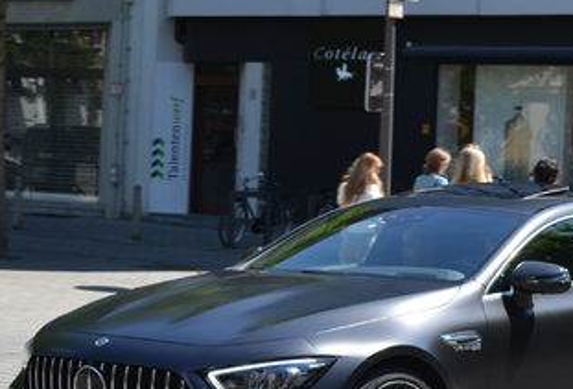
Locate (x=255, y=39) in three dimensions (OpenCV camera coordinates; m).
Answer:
(-0.59, -2.93, 28.36)

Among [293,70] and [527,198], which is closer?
[527,198]

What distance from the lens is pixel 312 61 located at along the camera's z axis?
90.7 ft

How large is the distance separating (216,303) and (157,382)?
617 millimetres

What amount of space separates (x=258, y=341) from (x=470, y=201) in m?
1.94

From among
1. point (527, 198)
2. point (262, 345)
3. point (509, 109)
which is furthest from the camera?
point (509, 109)

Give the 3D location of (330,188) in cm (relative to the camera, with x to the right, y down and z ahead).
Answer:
(80, -10, 2679)

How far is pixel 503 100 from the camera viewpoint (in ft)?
86.2

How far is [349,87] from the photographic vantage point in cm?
2727

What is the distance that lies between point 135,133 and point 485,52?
766cm

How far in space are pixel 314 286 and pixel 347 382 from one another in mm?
774

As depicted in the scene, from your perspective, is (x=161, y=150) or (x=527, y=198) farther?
(x=161, y=150)

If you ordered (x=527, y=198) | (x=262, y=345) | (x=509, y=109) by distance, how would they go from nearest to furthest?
(x=262, y=345)
(x=527, y=198)
(x=509, y=109)

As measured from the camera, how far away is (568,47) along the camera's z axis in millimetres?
25089

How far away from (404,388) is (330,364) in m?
0.44

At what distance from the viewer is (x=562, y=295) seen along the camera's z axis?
6.97 metres

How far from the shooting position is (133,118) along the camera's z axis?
29.8 m

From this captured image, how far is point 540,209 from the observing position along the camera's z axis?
729 cm

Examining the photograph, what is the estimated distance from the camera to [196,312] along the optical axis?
20.6 feet

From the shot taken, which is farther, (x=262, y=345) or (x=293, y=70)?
(x=293, y=70)

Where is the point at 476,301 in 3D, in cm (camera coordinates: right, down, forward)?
(84, 47, 656)

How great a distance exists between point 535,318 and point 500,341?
277mm

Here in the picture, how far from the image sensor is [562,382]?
269 inches
